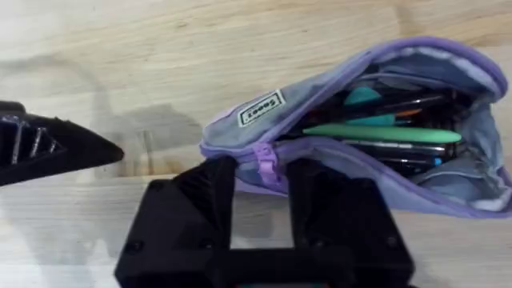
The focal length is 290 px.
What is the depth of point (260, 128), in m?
0.208
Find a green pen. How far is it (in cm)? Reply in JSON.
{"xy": [384, 133], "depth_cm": 22.1}
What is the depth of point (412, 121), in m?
0.228
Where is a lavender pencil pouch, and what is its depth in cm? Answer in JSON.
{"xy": [351, 120], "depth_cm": 22.7}
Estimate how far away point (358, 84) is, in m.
0.220
